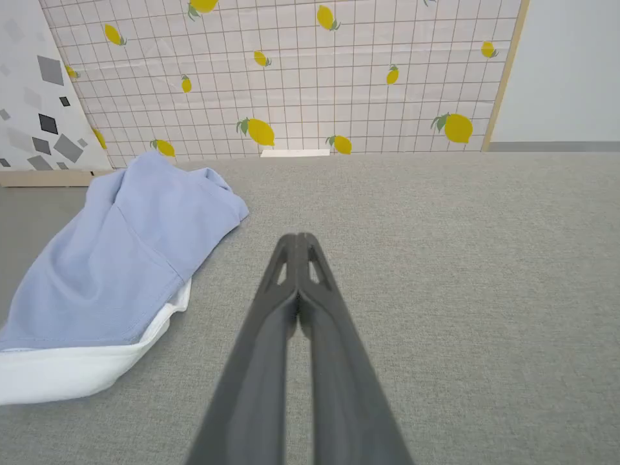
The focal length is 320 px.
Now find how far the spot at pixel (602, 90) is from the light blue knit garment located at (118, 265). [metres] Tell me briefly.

~1.421 meters

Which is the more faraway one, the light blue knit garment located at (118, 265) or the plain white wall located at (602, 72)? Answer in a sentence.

I'd go with the plain white wall.

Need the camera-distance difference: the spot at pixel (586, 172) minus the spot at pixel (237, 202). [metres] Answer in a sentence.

It's 0.066 meters farther away.

